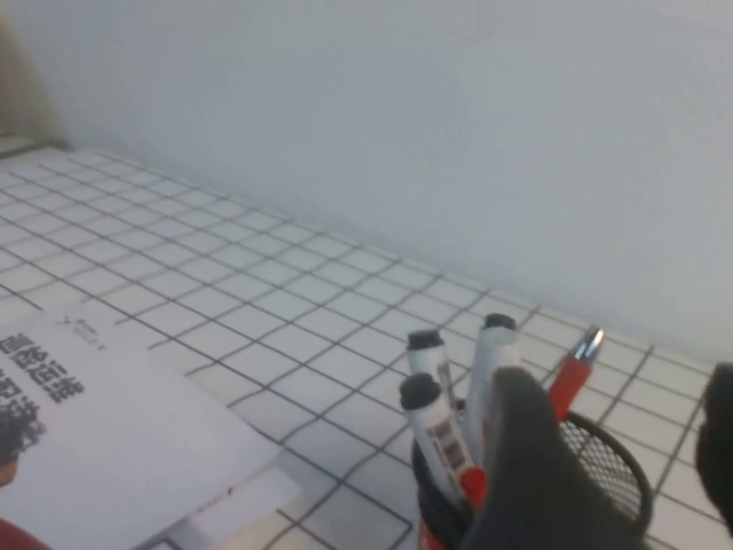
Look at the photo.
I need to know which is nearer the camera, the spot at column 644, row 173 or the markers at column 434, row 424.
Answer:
the markers at column 434, row 424
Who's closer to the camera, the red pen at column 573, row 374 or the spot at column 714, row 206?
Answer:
the red pen at column 573, row 374
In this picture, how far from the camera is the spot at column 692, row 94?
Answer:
about 48.0 cm
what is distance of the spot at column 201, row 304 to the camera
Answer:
about 56.0 cm
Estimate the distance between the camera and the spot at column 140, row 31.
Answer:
about 76.5 cm
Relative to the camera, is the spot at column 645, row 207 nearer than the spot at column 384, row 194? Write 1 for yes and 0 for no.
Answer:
1
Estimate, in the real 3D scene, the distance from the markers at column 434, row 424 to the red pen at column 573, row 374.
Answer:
about 8.6 cm
